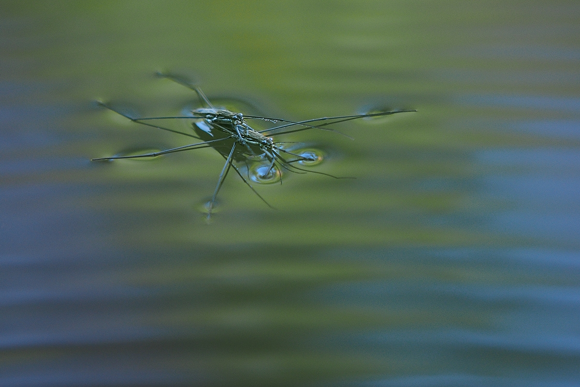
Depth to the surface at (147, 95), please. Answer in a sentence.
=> Relative to the camera, the surface at (147, 95) sits at a depth of 60 mm.
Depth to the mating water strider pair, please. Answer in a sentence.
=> Relative to the camera, the mating water strider pair sits at a depth of 57 mm.
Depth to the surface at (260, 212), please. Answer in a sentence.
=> Relative to the camera, the surface at (260, 212) sits at a depth of 53 mm.
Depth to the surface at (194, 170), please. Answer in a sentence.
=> Relative to the camera, the surface at (194, 170) sits at a depth of 55 mm.
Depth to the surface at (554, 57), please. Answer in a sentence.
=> Relative to the camera, the surface at (554, 57) sits at a depth of 63 mm.
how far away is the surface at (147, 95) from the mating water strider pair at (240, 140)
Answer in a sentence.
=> The straight-line distance between the mating water strider pair at (240, 140) and the surface at (147, 95) is 11 mm.
